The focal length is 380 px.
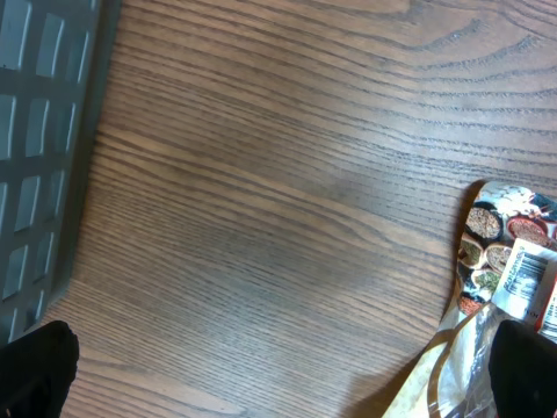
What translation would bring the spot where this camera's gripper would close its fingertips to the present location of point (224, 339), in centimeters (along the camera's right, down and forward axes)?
(-3.6, 5.6, 16.5)

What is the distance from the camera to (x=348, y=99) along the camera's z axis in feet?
0.73

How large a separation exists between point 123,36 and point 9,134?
0.10m

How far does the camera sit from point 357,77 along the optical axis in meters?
0.22

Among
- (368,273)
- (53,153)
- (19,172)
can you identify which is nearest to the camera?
(19,172)

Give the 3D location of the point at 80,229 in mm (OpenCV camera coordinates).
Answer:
(-137, 14, 258)

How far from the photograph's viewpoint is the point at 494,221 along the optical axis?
0.686 feet

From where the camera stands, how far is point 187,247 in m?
0.25

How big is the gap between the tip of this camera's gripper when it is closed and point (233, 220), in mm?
153

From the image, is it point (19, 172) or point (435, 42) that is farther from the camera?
point (435, 42)

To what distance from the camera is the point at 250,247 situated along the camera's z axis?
9.68 inches

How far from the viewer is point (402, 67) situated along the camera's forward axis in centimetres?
21.7

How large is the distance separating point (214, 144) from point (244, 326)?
0.405 feet

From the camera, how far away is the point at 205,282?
254 mm

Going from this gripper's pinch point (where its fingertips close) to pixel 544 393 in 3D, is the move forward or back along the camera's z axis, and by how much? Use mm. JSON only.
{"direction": "back", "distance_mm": 38}

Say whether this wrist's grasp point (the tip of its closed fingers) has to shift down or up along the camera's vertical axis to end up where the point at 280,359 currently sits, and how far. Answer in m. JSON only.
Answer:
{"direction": "down", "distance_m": 0.069}

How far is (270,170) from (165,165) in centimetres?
6.9

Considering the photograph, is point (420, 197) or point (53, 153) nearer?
point (53, 153)

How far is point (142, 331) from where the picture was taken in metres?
0.27

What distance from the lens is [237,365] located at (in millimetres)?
262

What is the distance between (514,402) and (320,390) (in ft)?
0.66

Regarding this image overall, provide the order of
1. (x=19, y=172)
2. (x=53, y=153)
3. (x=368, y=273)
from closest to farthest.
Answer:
(x=19, y=172) → (x=53, y=153) → (x=368, y=273)

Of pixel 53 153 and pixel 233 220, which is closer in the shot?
pixel 53 153

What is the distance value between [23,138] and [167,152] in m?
0.09

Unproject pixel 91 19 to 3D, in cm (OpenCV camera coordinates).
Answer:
(-9.6, -9.7, 19.1)

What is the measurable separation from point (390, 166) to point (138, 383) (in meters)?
0.23

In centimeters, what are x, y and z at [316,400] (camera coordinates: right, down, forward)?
(2.6, 13.3, 26.0)
